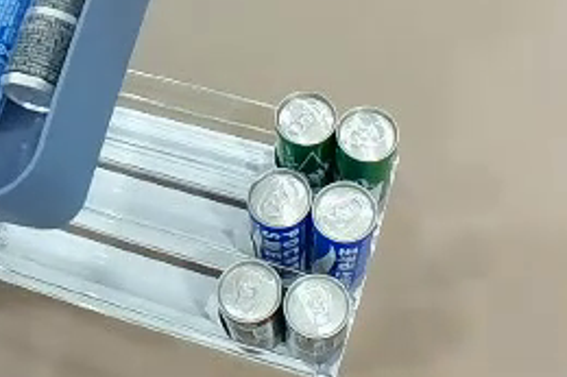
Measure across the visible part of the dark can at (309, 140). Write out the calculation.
Actual span ~ 4.7 cm
Endpoints: (278, 140), (334, 140)
Span in pixels = 334 - 278 = 56 px
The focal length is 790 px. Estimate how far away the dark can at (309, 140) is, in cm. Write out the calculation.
Depth = focal length * actual span / span in pixels = 790 * 4.7 / 56 = 66.3 cm
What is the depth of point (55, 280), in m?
0.759
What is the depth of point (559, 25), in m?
0.814
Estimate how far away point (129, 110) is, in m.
0.834
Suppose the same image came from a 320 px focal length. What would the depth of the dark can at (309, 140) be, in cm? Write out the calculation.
Depth = focal length * actual span / span in pixels = 320 * 4.7 / 56 = 26.9 cm
